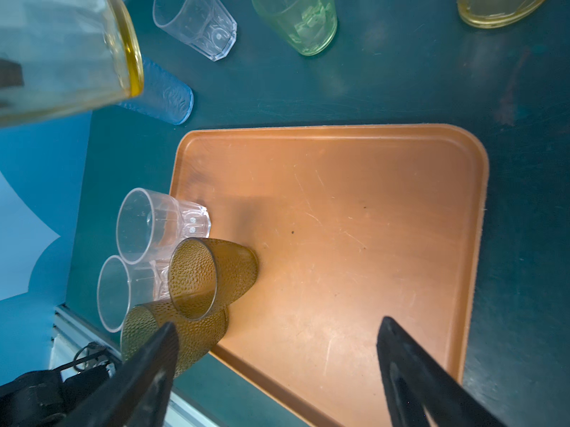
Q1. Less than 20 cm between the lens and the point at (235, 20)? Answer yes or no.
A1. No

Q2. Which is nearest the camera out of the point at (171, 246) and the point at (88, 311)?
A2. the point at (171, 246)

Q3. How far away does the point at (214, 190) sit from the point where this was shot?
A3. The point at (214, 190) sits about 33.7 cm away.

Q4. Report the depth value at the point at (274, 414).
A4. I'd say 27.4 cm.

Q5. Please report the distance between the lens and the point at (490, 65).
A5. That's 19.6 cm.

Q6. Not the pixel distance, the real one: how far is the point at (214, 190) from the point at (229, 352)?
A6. Straight line: 19.7 cm.

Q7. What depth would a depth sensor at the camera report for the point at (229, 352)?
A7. Around 30.5 cm.

